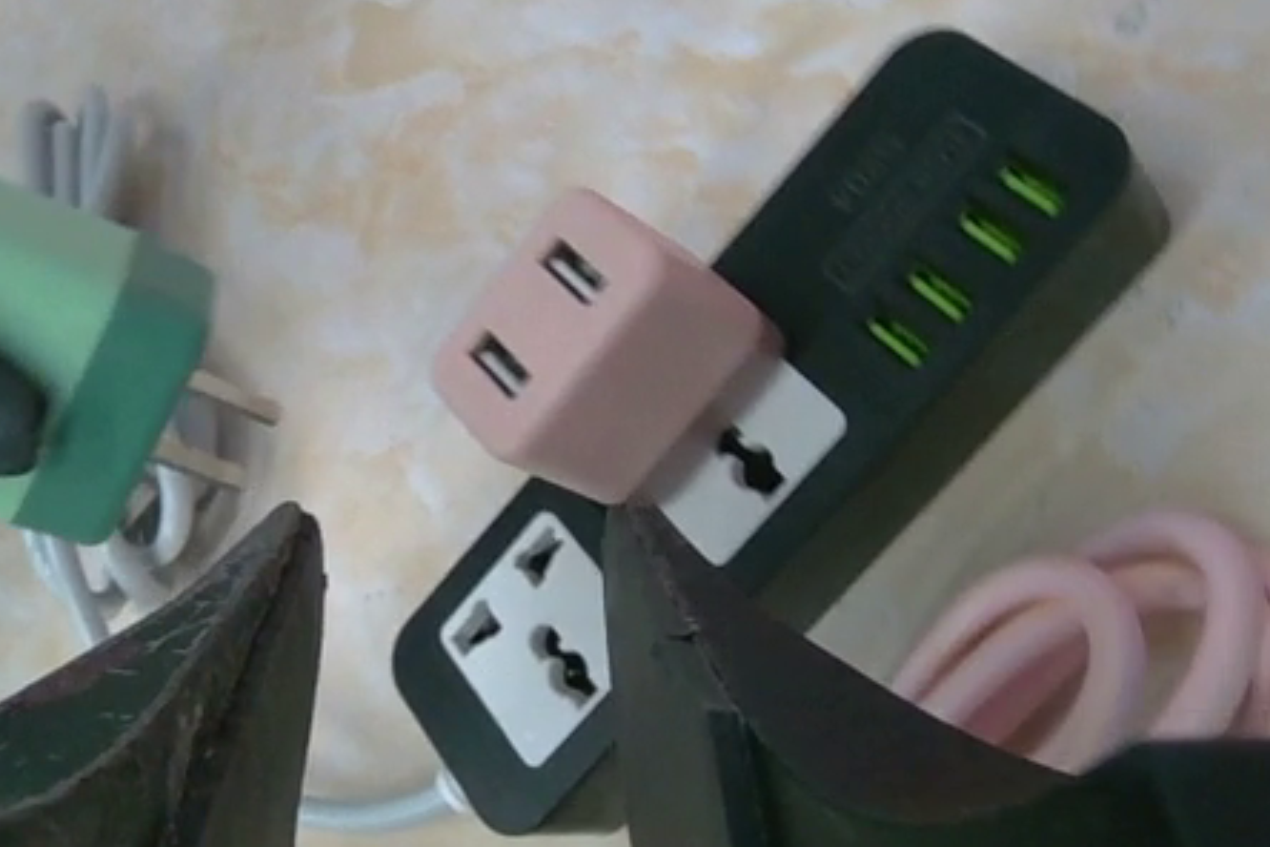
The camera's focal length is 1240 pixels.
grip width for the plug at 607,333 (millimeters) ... 40
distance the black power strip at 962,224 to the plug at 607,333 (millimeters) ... 65
